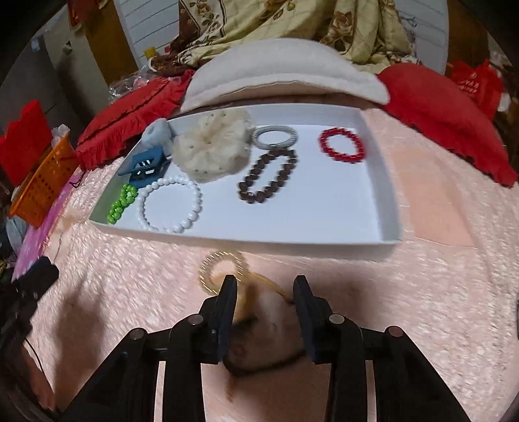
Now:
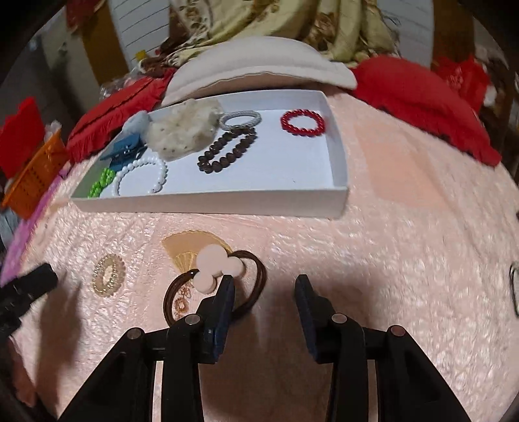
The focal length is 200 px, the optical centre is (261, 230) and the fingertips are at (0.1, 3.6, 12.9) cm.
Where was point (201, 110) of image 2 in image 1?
[234, 125]
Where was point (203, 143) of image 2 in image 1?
[240, 165]
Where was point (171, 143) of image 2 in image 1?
[203, 164]
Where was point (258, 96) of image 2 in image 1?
[292, 110]
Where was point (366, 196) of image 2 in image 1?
[406, 237]
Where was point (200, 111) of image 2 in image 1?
[233, 127]
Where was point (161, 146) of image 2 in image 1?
[192, 168]
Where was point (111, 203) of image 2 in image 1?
[140, 234]
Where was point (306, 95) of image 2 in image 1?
[343, 113]
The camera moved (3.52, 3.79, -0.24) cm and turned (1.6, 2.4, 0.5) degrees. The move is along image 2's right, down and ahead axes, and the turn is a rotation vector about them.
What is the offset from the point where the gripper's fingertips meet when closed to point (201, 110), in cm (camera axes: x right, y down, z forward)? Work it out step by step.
Match in image 1: (234, 125)
Lens distortion: too large to triangulate
Estimated depth ≈ 23.0 cm
Right of the camera ≈ -8.2 cm
Down from the camera ≈ -16.5 cm
From the fingertips = (right, down, depth) - fingertips = (-8.2, -16.5, 23.0) - (0.1, 3.6, 12.9) = (-8.3, -20.1, 10.1) cm
Between the fingers? no
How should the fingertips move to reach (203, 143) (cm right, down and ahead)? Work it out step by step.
Match in image 1: (240, 165)
Lens distortion: too large to triangulate
Estimated depth ≈ 21.7 cm
Right of the camera ≈ -6.9 cm
Down from the camera ≈ -10.4 cm
From the fingertips = (right, down, depth) - fingertips = (-6.9, -10.4, 21.7) - (0.1, 3.6, 12.9) = (-7.0, -14.0, 8.8) cm
Between the fingers? no
